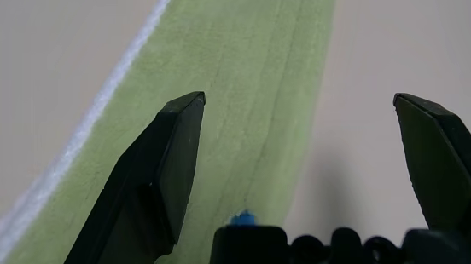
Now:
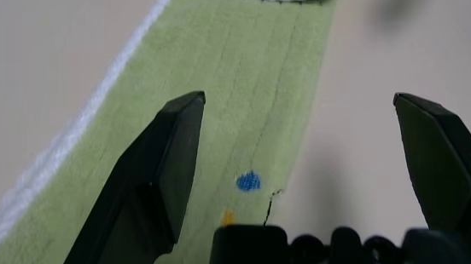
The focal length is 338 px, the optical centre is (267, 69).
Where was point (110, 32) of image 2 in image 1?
[99, 56]
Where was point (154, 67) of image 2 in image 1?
[145, 95]
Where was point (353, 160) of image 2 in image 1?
[355, 190]
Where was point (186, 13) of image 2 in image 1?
[177, 34]
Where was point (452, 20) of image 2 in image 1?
[456, 32]
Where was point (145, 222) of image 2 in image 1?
on the gripper
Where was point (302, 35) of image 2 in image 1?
[299, 55]
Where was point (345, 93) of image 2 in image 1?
[345, 116]
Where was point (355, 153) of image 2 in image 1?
[357, 182]
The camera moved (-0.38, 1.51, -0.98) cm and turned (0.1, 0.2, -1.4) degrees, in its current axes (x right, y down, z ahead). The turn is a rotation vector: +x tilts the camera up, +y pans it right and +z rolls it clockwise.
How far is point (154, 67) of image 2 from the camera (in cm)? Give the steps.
Same point in image 1: (145, 95)
Lens distortion: small
With the camera's turn undone = (145, 95) rotated by (-0.1, -0.2, 1.4) degrees = (143, 93)
Parallax in y = 93 - 67 = 26 px
Pixels from centre = 93 - 69 = 24 px
Depth = (focal length × move down - pixels from centre × move ahead) / parallax = (338 × 1.51 - 24 × (-0.98)) / 26 = (510.38 - (-23.52)) / 26 = 533.9 / 26 = 20.5 cm
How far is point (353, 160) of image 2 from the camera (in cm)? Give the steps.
Same point in image 1: (355, 190)
Lens distortion: small
With the camera's turn undone = (355, 190) rotated by (-0.1, -0.2, 1.4) degrees = (351, 193)
Parallax in y = 193 - 160 = 33 px
Pixels from centre = 193 - 69 = 124 px
Depth = (focal length × move down - pixels from centre × move ahead) / parallax = (338 × 1.51 - 124 × (-0.98)) / 33 = (510.38 - (-121.52)) / 33 = 631.9 / 33 = 19.1 cm
